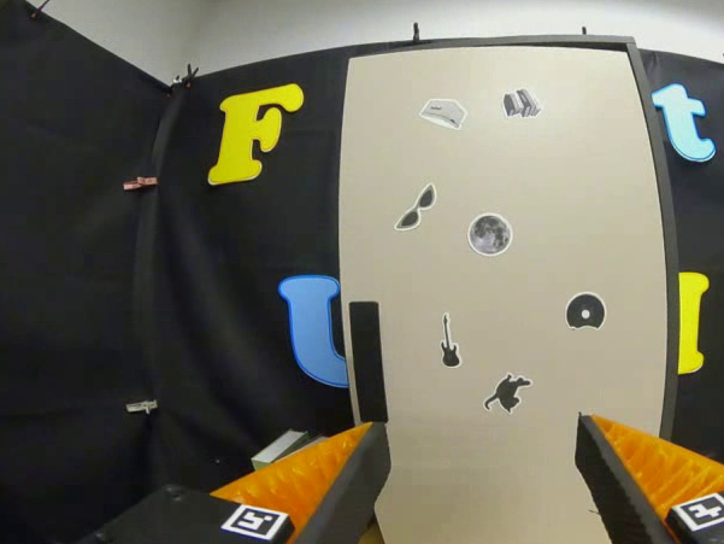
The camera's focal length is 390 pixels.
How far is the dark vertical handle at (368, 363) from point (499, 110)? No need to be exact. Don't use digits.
Thirty-six centimetres.

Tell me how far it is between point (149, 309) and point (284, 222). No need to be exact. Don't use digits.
Fifty-two centimetres.

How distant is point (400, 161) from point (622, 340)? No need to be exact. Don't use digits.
Thirty-four centimetres.

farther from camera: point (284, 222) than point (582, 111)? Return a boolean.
True

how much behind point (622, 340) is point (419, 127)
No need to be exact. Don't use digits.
Ten centimetres.

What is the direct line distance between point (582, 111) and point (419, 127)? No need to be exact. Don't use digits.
Nineteen centimetres.

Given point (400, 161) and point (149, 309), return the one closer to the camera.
Point (400, 161).

